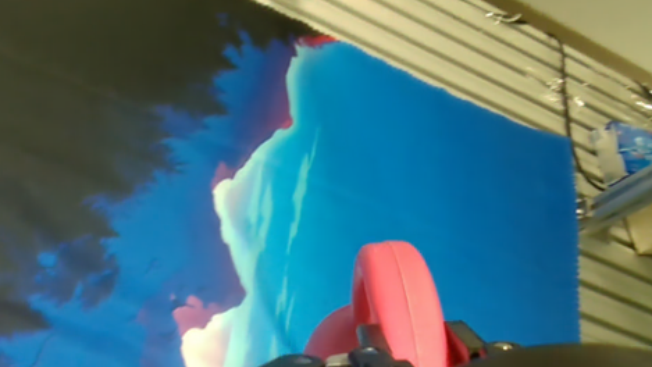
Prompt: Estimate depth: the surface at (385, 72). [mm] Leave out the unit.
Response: 816

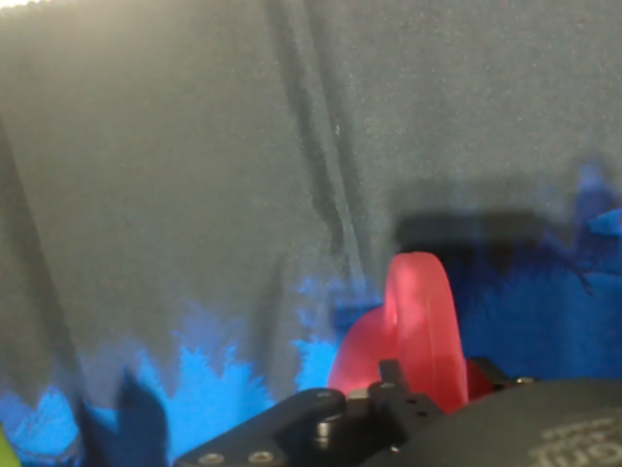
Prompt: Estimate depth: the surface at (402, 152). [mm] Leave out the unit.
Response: 394

